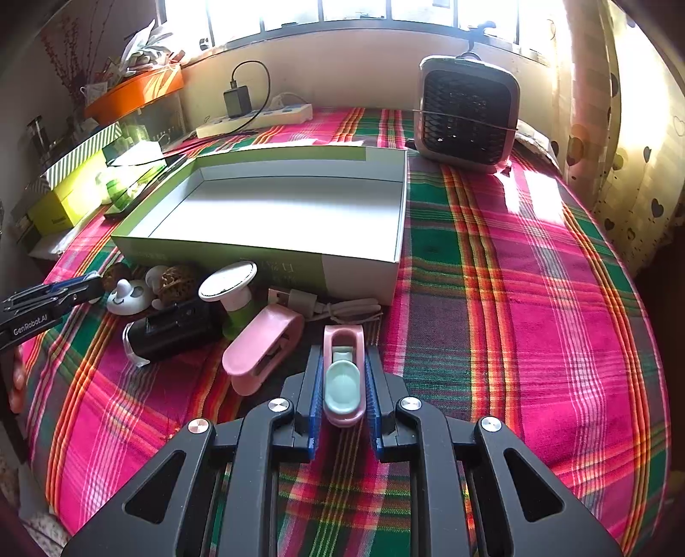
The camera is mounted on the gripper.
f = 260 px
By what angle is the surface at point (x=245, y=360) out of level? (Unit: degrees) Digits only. 6
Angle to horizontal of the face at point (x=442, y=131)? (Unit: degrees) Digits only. 87
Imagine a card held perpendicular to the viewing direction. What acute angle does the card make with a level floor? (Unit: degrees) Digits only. 41
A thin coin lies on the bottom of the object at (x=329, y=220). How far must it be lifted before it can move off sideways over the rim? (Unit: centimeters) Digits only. 3.5
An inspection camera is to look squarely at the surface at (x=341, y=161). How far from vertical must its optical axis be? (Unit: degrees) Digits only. 86
